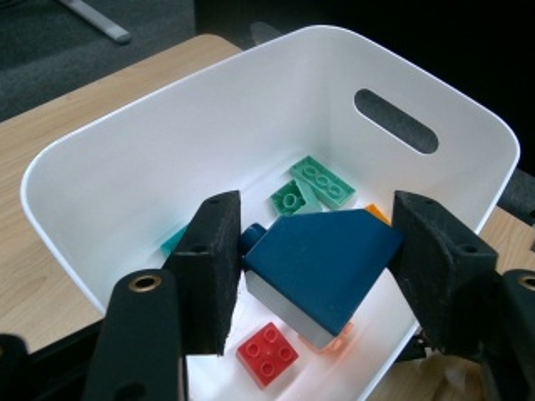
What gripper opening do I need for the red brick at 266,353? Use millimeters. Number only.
33
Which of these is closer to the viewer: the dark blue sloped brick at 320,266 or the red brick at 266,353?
dark blue sloped brick
